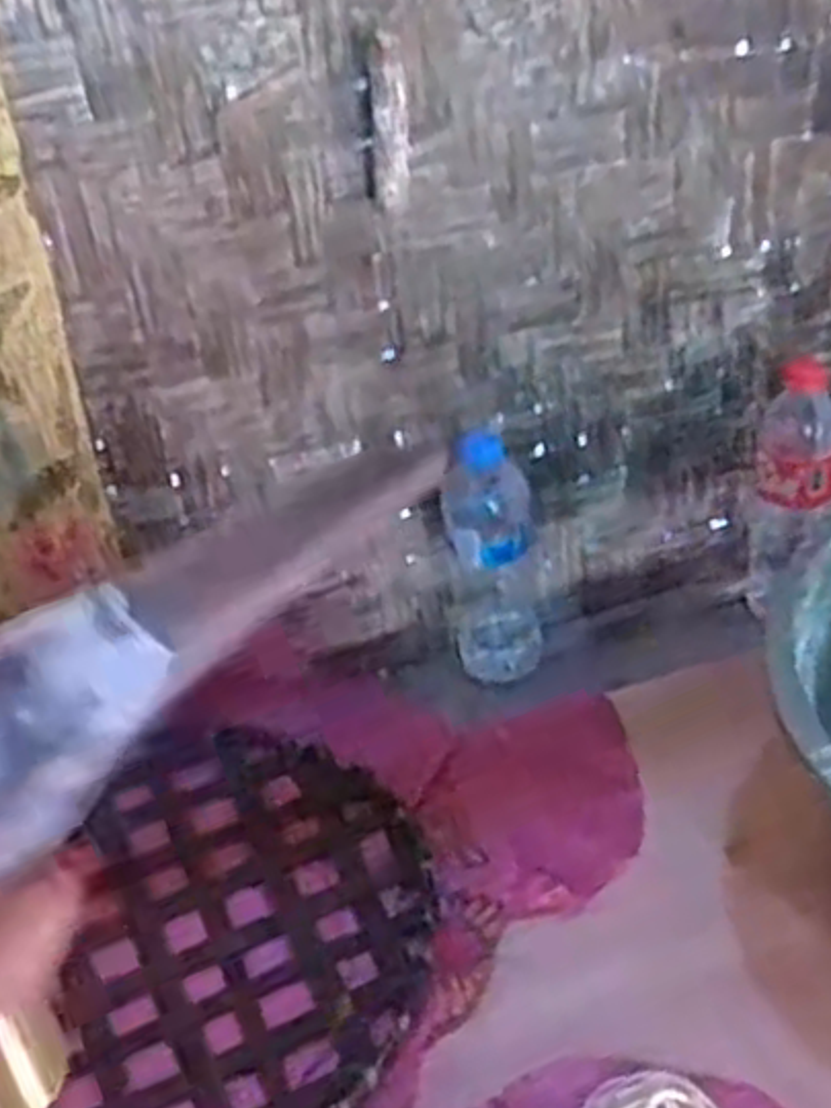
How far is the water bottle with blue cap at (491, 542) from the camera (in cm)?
104.1
